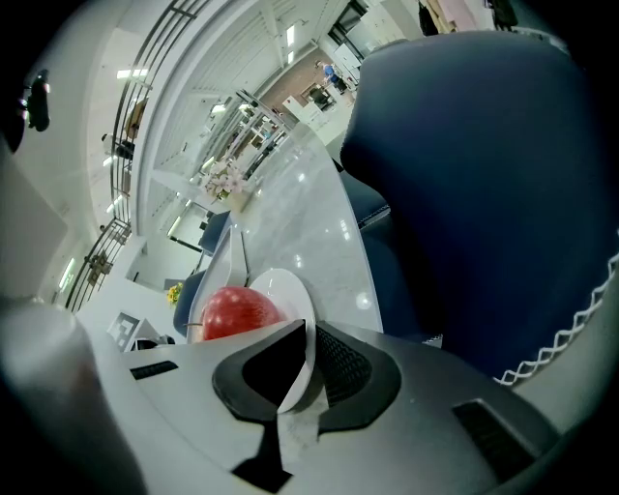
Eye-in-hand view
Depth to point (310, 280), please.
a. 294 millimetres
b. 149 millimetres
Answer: b
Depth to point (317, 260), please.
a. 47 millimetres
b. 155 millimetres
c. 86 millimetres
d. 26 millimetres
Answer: b
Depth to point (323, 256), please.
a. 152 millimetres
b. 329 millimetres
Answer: a
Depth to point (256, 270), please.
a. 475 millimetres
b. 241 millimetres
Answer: b
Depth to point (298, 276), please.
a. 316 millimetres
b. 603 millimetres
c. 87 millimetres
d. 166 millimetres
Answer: d
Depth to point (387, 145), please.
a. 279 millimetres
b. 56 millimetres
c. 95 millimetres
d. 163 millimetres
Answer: d
